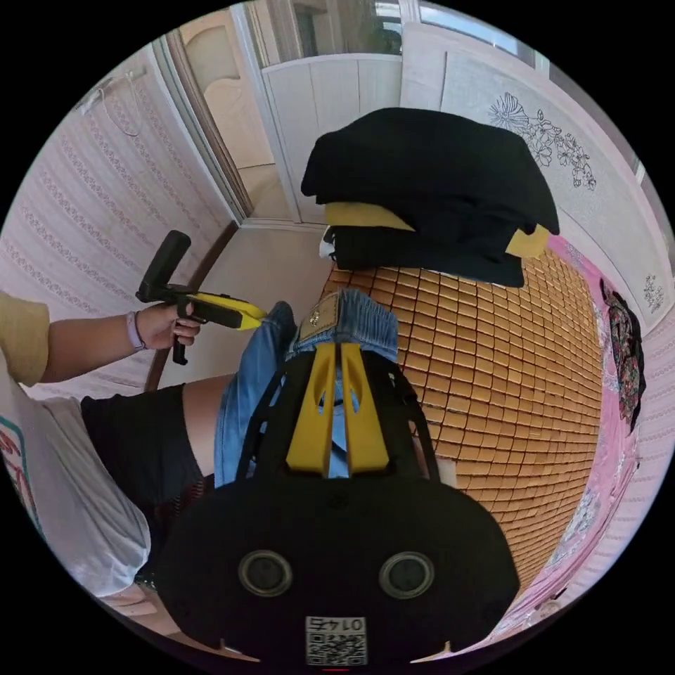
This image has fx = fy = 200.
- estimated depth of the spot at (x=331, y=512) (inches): 1.6
